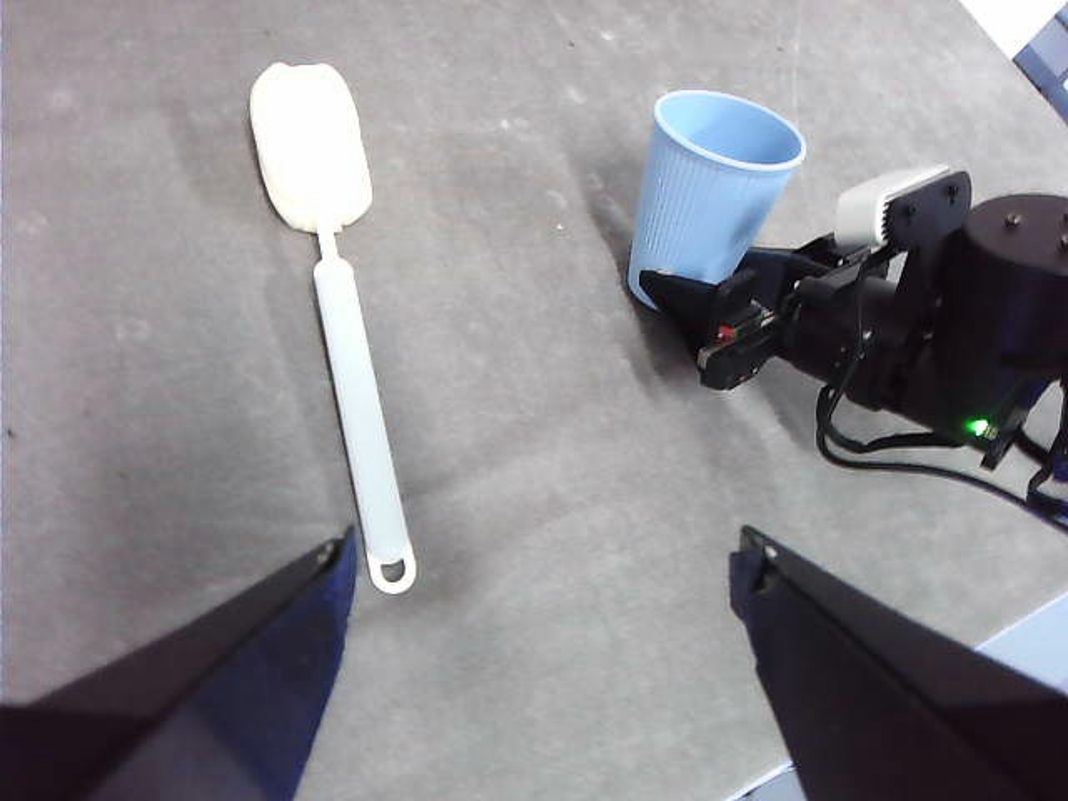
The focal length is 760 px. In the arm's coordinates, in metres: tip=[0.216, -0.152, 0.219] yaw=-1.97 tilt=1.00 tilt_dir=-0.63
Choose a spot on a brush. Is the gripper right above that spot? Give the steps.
Brush: at (341, 357)
Where the gripper would land: (367, 758)
Error right in the picture ≈ -0.038 m
Error up in the picture ≈ 0.166 m
Picture right, in the arm's axes = (cos(yaw), sin(yaw)) = (cos(-1.97), sin(-1.97)) = (-0.389, -0.921)
Picture up, in the arm's axes = (-sin(yaw), cos(yaw)) = (0.921, -0.389)
Move = error right × picture right + error up × picture up = -0.038 × (-0.389, -0.921) + 0.166 × (0.921, -0.389) = (0.168, -0.030) m
Goal = tip + move = (0.216, -0.152) + (0.168, -0.030) = (0.384, -0.182) m
Length of the move = √(0.168² + (-0.030)²) = 0.171 m
Lined up (within 0.02 m)? 0.171 ≥ 0.02, so no
